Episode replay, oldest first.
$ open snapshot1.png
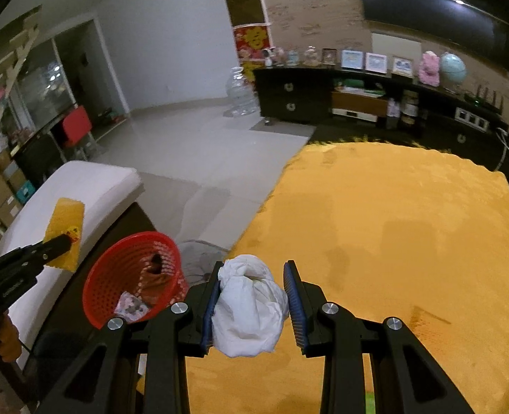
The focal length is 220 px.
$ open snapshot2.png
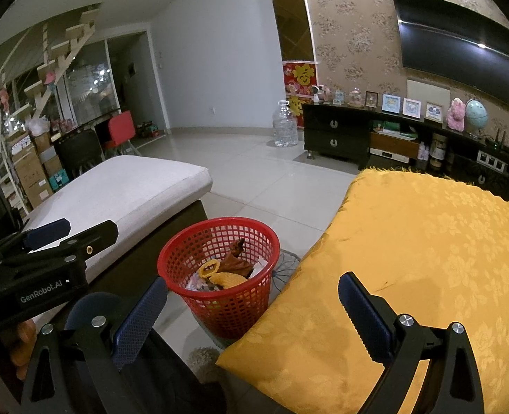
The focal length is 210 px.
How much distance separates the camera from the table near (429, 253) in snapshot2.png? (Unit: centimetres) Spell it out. twenty-eight centimetres
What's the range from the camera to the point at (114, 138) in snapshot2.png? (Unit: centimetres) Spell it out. one hundred eighty-five centimetres
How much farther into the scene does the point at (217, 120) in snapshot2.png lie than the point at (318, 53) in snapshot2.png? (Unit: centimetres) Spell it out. one hundred twenty-four centimetres
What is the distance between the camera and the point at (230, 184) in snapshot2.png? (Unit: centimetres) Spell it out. one hundred forty-five centimetres
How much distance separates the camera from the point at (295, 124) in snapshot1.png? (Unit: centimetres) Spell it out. one hundred forty-six centimetres
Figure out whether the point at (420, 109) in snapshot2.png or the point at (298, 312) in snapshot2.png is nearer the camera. the point at (298, 312) in snapshot2.png
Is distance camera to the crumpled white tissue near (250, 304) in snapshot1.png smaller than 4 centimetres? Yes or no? no
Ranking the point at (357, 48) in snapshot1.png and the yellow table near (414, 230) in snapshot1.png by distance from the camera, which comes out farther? the point at (357, 48) in snapshot1.png
